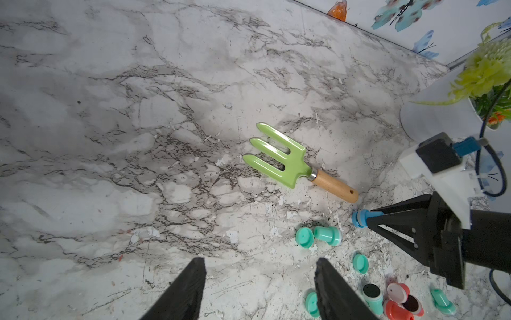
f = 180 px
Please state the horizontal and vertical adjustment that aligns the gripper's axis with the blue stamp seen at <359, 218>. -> Right: 15.6 centimeters, down: 10.5 centimeters.
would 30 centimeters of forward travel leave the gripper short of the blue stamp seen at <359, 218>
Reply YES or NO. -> NO.
